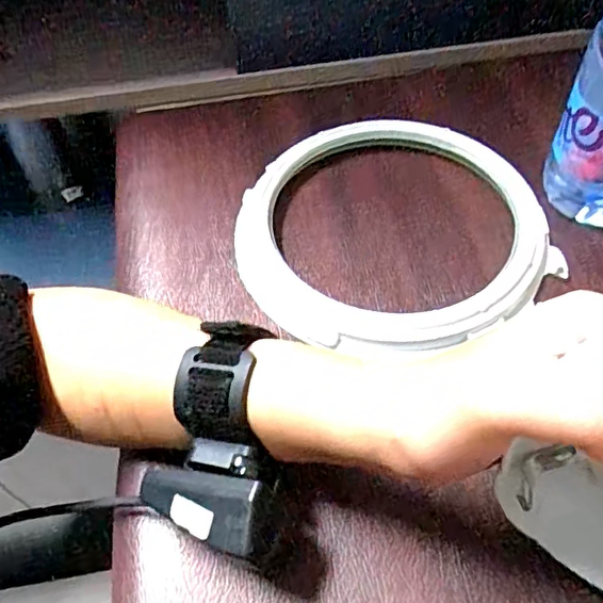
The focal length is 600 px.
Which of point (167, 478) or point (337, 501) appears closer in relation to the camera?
point (167, 478)

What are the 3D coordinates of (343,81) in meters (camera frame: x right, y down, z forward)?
(0.037, -0.195, 0.531)

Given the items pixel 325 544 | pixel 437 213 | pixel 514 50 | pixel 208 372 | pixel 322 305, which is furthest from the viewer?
pixel 514 50

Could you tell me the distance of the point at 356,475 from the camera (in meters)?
0.300

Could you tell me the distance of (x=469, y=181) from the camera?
429 millimetres

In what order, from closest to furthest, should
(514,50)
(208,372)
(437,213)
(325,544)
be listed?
(208,372) < (325,544) < (437,213) < (514,50)

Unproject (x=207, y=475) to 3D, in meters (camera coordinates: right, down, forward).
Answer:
(-0.041, 0.076, 0.261)

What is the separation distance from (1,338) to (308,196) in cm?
22.7

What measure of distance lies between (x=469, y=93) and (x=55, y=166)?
1.315 feet

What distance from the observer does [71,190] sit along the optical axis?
0.598 metres

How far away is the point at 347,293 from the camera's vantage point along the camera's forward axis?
39.0cm

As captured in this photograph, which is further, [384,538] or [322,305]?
[322,305]

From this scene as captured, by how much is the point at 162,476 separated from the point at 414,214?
24.9 centimetres

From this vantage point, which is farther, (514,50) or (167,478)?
(514,50)

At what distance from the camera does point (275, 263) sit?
0.385 m

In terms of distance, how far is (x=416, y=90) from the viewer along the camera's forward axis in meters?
0.553

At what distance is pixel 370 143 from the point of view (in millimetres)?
451

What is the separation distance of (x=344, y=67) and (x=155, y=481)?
1.283 ft

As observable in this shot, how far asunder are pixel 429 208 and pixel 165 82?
0.788 feet

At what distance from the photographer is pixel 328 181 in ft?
1.453

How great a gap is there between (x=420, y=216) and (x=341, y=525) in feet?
0.720

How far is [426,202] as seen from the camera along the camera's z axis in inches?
16.69

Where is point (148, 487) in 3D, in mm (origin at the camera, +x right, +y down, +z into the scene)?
(-69, 84, 272)
